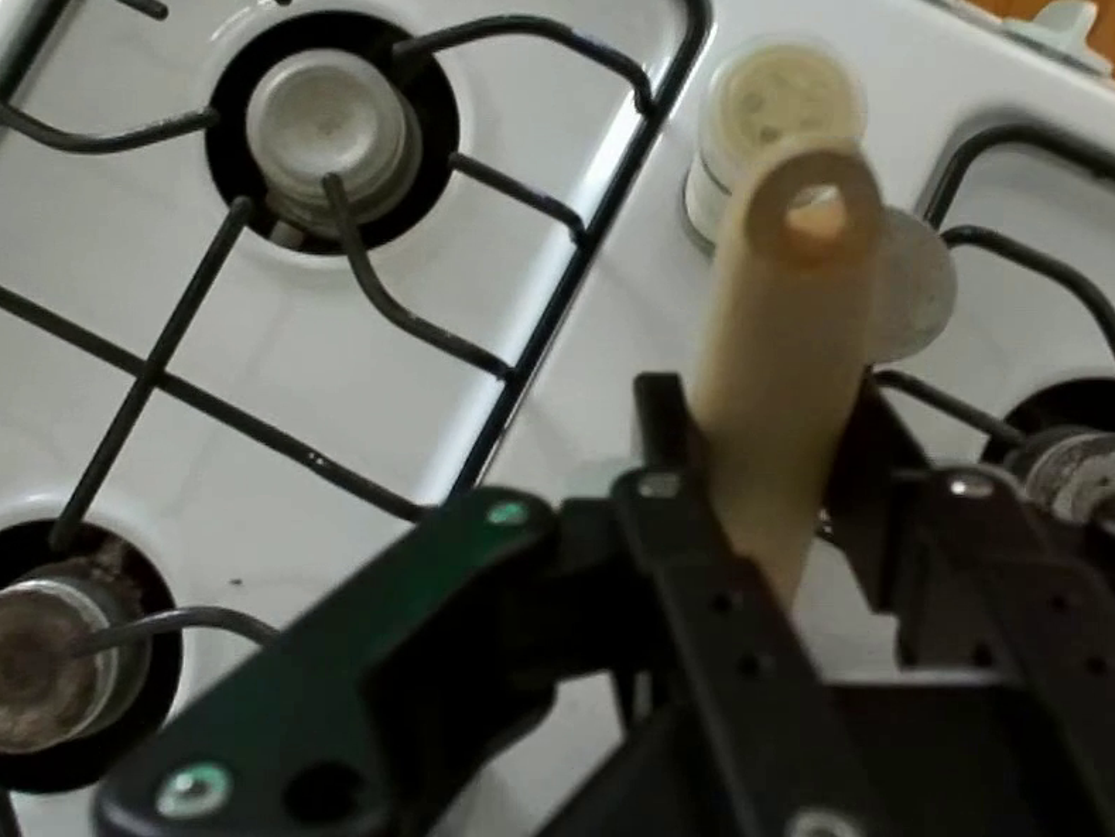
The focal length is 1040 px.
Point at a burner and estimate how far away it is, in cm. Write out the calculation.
Location: (321, 110)
Endpoints: (254, 40), (411, 226)
Apparent size = √((411 − 254)² + (226 − 40)²) = 243 px
Real size ≈ 9.6 cm
Distance from the camera = focal length × real size / apparent size = 1040 × 9.6 / 243 = 41.1 cm
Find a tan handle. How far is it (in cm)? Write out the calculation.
Location: (773, 386)
Endpoints: (703, 349), (861, 379)
Apparent size = √((861 − 703)² + (379 − 349)²) = 161 px
Real size ≈ 2.3 cm
Distance from the camera = focal length × real size / apparent size = 1040 × 2.3 / 161 = 14.9 cm
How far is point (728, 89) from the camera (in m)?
0.281
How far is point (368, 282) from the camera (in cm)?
35.3
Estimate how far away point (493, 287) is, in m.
0.396
